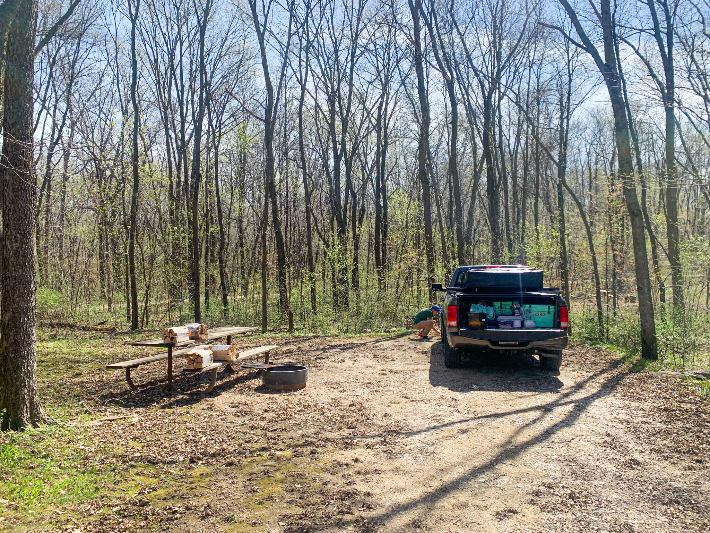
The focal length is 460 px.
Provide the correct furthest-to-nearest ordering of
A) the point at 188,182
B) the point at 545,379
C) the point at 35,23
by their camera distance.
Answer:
the point at 188,182, the point at 545,379, the point at 35,23

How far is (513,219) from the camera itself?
29875 mm

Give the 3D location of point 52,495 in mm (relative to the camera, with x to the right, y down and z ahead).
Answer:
(-2373, 1795, 3639)

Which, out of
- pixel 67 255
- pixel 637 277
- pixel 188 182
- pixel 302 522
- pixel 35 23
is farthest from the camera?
pixel 188 182

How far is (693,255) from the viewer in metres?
13.8

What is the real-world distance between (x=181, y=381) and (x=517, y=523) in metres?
6.14

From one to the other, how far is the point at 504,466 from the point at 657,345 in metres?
6.75

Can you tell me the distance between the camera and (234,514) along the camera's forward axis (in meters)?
3.41

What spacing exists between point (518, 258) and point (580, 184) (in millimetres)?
28244

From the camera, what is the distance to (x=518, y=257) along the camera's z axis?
1608 cm

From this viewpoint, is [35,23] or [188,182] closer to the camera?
[35,23]

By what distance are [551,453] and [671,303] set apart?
15.6 metres

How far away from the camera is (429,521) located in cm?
326

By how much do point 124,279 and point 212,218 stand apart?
219 inches

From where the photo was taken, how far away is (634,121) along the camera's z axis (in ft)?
63.7

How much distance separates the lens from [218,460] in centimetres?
448

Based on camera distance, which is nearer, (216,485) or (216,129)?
(216,485)

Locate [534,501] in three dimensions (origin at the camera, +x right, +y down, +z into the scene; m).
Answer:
(1.36, 1.77, 3.51)

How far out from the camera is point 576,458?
4.33 meters

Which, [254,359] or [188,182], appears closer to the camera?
[254,359]

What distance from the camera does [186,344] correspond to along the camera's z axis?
7277mm

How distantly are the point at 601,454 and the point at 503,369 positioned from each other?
4.01 meters

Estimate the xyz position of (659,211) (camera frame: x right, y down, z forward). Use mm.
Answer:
(17839, -3195, 27109)
